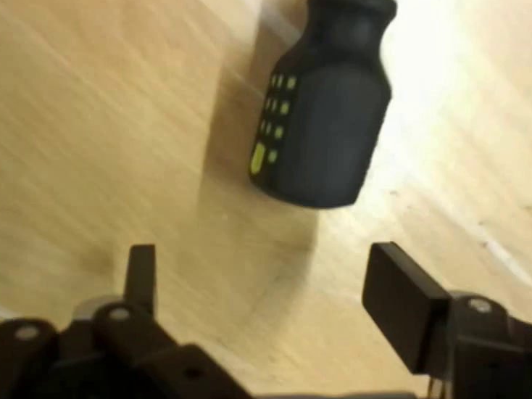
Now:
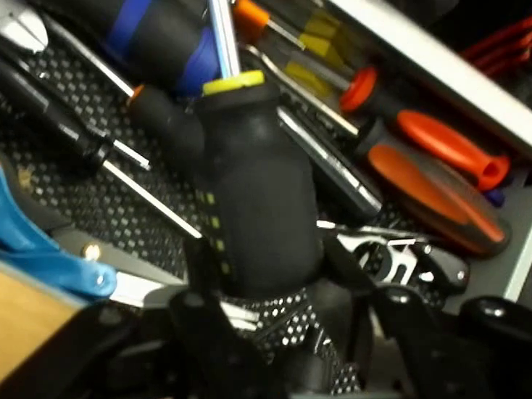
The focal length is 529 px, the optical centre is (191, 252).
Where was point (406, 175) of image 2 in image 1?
out of view
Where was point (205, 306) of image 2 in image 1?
on the gripper
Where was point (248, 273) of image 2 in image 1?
moved
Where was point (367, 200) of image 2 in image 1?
out of view
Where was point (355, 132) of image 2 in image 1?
out of view
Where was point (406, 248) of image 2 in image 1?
out of view
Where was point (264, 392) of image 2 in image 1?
on the gripper
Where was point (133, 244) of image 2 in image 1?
out of view
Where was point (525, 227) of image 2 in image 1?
out of view
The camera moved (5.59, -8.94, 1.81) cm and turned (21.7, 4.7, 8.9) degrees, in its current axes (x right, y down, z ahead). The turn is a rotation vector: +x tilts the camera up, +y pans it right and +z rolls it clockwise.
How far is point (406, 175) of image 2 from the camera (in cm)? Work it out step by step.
In image 1: out of view, so can't triangulate
Depth by eye: about 34.4 cm
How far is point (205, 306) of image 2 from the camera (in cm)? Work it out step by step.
In image 1: it moves with the camera, so can't triangulate
Depth by eye: about 12.4 cm
